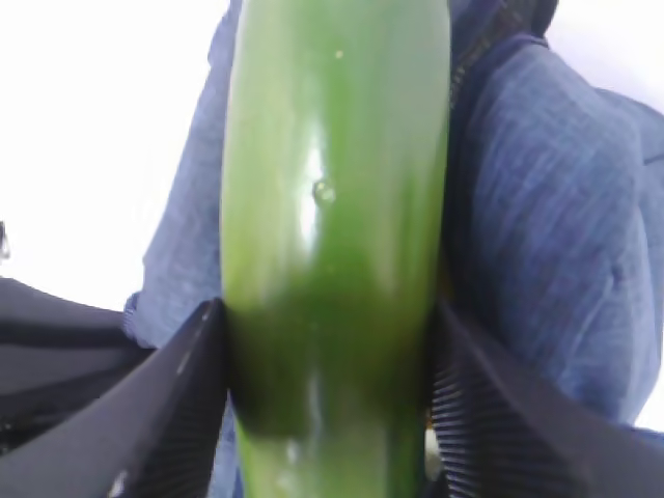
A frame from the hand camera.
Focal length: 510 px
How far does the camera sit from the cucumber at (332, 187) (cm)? 9.2 centimetres
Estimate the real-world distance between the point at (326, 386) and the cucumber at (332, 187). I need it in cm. 3.9 centimetres
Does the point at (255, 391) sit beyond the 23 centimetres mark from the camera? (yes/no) No
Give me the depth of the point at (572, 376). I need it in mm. 101 millimetres
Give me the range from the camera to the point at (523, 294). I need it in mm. 107 millimetres
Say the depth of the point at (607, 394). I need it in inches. 4.0 inches
